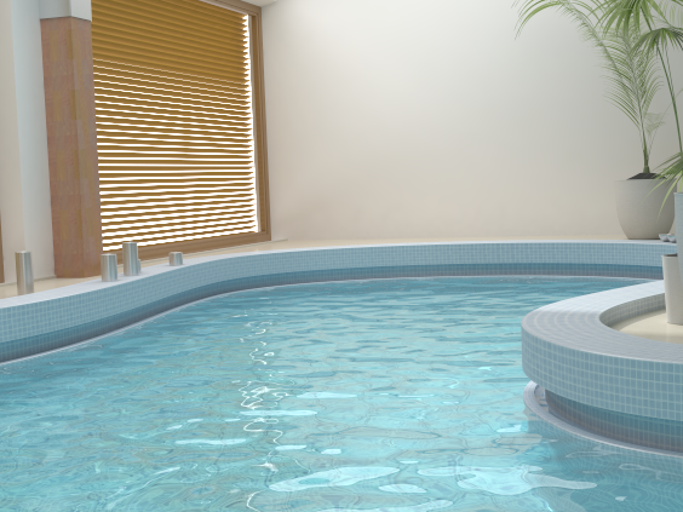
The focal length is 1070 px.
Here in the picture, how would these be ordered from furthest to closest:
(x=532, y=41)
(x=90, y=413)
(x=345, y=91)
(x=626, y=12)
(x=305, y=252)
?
(x=345, y=91) > (x=532, y=41) > (x=305, y=252) > (x=626, y=12) > (x=90, y=413)

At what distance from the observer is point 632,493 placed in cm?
330

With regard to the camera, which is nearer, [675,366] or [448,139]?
[675,366]

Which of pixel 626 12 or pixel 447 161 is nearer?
pixel 626 12

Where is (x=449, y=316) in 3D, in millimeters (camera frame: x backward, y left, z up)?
(-7694, -780, -435)

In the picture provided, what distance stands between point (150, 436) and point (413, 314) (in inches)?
149

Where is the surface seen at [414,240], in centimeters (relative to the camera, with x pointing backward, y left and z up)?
(-1291, -88, 19)

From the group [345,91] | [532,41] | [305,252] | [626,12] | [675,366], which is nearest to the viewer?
[675,366]

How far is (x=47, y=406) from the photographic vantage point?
5084mm

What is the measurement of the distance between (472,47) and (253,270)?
4483mm

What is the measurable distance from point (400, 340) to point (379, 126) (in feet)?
23.2

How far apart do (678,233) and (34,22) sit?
6532mm

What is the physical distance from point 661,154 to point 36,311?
802cm

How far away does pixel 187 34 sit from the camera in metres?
12.5

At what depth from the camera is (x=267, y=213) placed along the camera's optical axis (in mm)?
13933

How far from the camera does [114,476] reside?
3.79 m

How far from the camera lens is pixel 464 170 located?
13.1 m

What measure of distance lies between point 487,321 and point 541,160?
18.9 feet

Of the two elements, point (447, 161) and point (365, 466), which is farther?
point (447, 161)

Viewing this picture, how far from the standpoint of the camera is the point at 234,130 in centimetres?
1368

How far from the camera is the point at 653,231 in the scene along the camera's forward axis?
11233 mm

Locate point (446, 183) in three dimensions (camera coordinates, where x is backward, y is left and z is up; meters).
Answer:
(-13.16, -1.29, 0.89)

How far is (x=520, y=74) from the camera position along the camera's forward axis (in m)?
12.7
